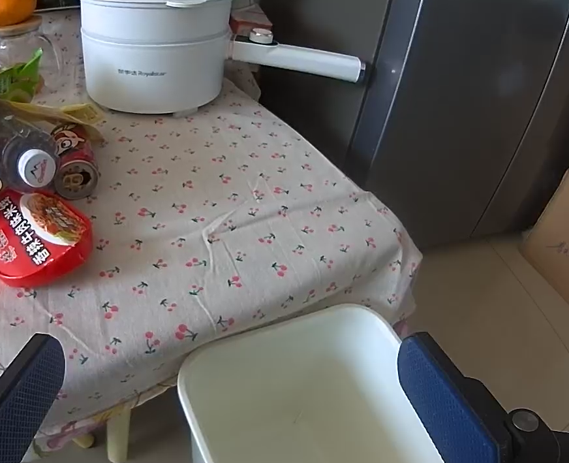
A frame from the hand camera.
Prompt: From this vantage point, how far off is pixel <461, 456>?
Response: 3 in

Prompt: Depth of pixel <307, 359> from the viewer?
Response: 17 in

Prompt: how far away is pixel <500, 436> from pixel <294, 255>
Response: 13 in

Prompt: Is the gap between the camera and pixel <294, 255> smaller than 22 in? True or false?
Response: true

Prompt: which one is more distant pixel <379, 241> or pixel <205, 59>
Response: pixel <205, 59>

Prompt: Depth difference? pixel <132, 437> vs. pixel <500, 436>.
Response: 17 in

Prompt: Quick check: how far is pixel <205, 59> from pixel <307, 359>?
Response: 16 in

